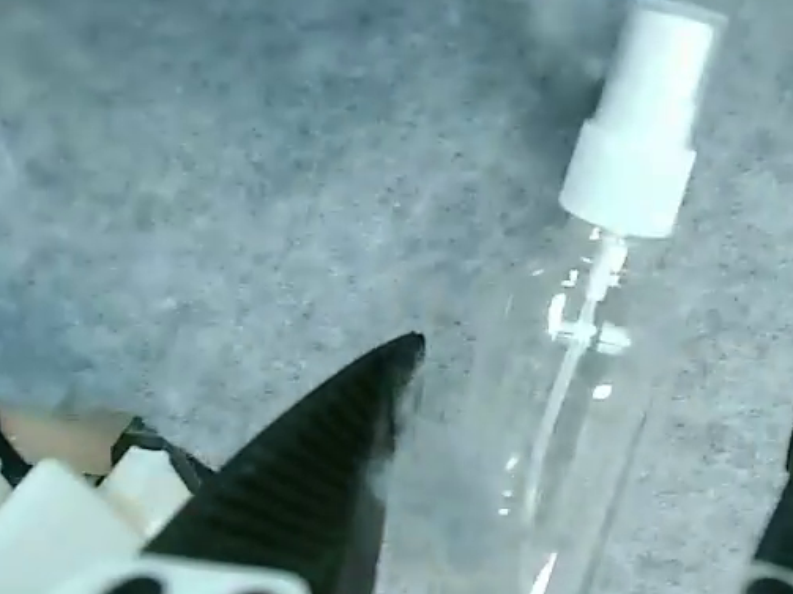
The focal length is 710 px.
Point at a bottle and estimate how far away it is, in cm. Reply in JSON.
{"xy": [516, 492], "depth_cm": 19.2}
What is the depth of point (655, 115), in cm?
13.3
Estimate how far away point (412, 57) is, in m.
0.145
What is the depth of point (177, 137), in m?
0.154
